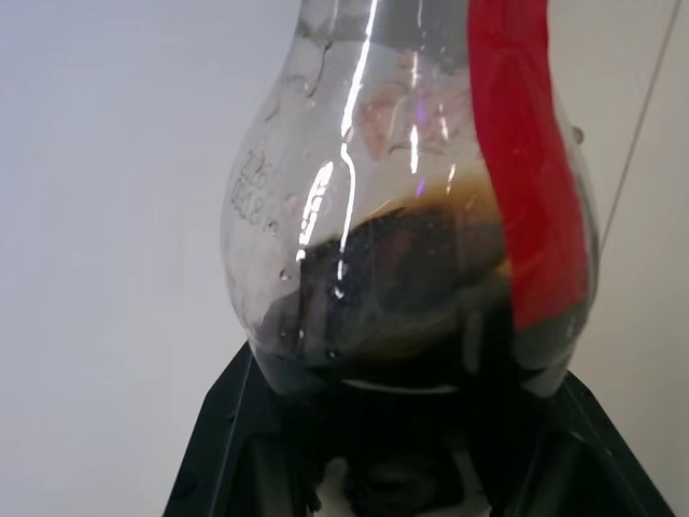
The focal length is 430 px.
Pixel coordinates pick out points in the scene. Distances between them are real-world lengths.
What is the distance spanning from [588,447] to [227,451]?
0.178 ft

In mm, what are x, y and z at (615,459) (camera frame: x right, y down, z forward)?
(40, 29, 62)

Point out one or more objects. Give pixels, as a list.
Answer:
- dark brown drink (398, 292)

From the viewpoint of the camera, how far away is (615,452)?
0.205ft

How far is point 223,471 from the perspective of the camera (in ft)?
0.20

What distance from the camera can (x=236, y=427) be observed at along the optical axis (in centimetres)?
6.3

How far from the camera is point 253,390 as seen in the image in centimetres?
6.8

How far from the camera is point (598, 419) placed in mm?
67

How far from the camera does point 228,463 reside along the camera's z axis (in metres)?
0.06

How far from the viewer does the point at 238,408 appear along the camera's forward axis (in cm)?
6.5

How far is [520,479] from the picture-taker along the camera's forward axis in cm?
6.8

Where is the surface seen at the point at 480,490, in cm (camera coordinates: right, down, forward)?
(2.3, 3.8, 7.1)
